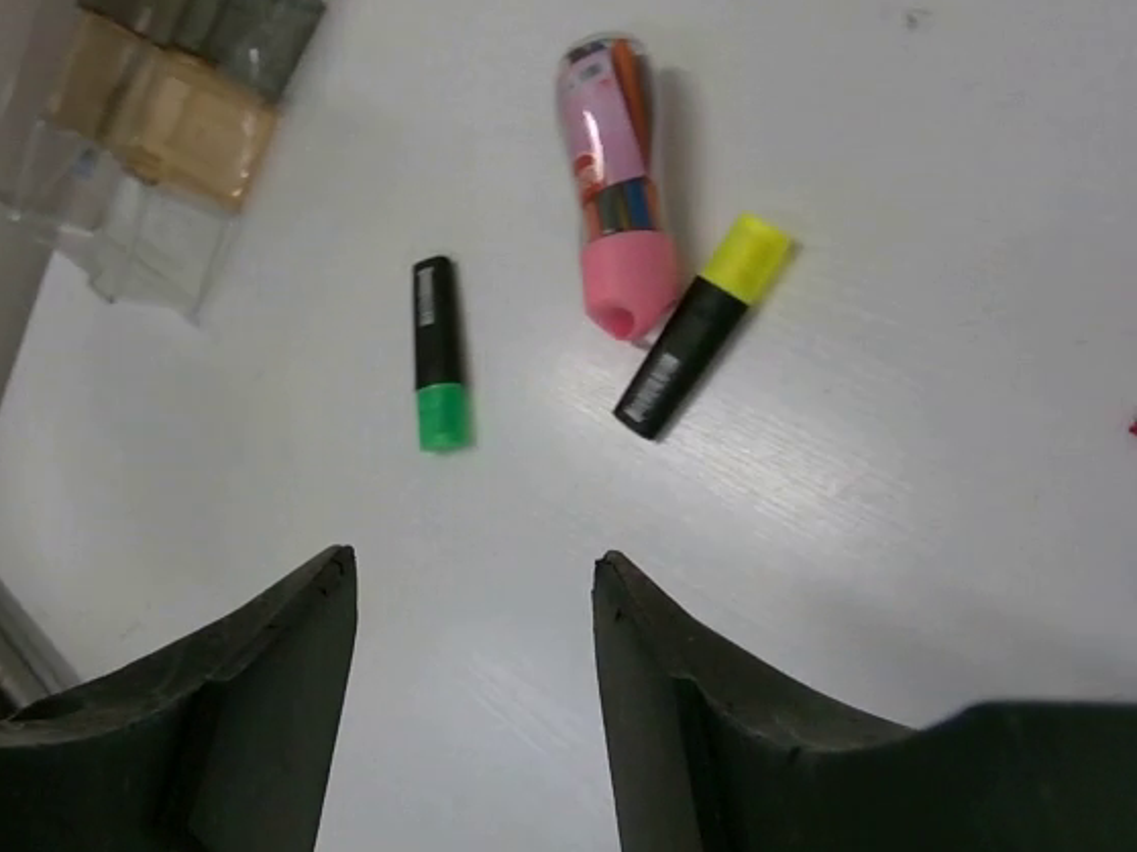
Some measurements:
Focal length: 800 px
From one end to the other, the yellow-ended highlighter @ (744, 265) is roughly 10 centimetres.
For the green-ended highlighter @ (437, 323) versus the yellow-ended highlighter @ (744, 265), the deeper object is the green-ended highlighter.
